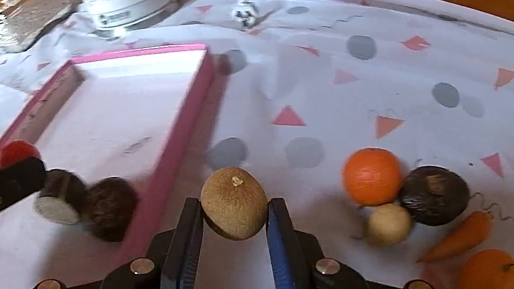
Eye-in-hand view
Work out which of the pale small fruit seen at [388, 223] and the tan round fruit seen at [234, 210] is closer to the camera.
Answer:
That's the tan round fruit.
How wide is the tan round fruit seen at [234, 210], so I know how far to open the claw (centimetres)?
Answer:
2.8 centimetres, roughly.
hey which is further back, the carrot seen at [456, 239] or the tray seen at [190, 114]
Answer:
That's the tray.
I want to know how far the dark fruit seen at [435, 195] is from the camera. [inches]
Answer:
Roughly 6.0 inches from the viewpoint.
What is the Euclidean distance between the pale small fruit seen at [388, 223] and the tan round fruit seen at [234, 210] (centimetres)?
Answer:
roughly 10.0 centimetres
